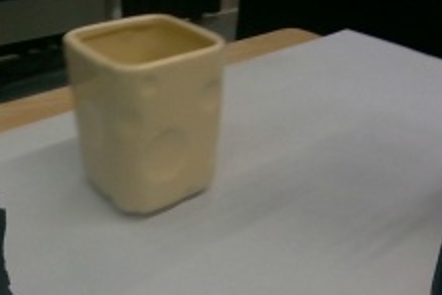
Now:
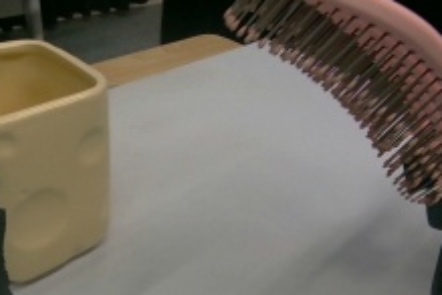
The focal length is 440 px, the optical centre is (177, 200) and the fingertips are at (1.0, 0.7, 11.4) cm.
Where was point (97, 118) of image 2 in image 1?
[216, 71]
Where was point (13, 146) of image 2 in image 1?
[155, 87]
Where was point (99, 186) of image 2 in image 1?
[212, 134]
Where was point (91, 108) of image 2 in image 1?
[212, 61]
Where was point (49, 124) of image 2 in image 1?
[181, 72]
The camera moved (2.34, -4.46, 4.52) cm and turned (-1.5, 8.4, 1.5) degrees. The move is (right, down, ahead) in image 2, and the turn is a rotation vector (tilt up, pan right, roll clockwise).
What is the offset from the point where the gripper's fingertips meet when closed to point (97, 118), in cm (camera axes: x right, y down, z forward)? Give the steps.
Same point in image 1: (216, 71)
Lens distortion: small
Without the rotation = (216, 71) rotated by (1.5, -8.4, -1.5) degrees = (148, 58)
Parallax in y = 58 − 118 = -60 px
Pixels from centre = 58 − 200 = -142 px
Depth = (focal length × move down − pixels from centre × move ahead) ÷ parallax = (440 × (-4.46) − (-142) × 4.52) ÷ (-60) = (-1962.4 − (-641.84)) ÷ (-60) = -1320.56 ÷ (-60) = 22.0 cm
Right of the camera = (x − centre x) × depth ÷ focal length = (97 − 177) × 22.0 ÷ 440 = -4.0 cm
Down from the camera = (y − centre y) × depth ÷ focal length = (118 − 200) × 22.0 ÷ 440 = -4.1 cm
From the fingertips = (right, down, depth) − fingertips = (-4.0, -4.1, 22.0) − (1.0, 0.7, 11.4) = (-5.0, -4.8, 10.6) cm
Between the fingers? no
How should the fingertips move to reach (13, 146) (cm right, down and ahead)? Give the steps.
Same point in image 1: (155, 87)
Lens distortion: small
Without the rotation = (155, 87) rotated by (1.5, -8.4, -1.5) degrees = (86, 74)
Parallax in x = 86 − 13 = 73 px
Pixels from centre = 86 − 177 = -91 px
Depth = (focal length × move right − pixels from centre × move ahead) ÷ parallax = (440 × 2.34 − (-91) × 4.52) ÷ 73 = (1029.6 − (-411.32)) ÷ 73 = 1440.92 ÷ 73 = 19.7 cm
Right of the camera = (x − centre x) × depth ÷ focal length = (13 − 177) × 19.7 ÷ 440 = -7.3 cm
Down from the camera = (y − centre y) × depth ÷ focal length = (146 − 200) × 19.7 ÷ 440 = -2.4 cm
From the fingertips = (right, down, depth) − fingertips = (-7.3, -2.4, 19.7) − (1.0, 0.7, 11.4) = (-8.3, -3.1, 8.3) cm
Between the fingers? no
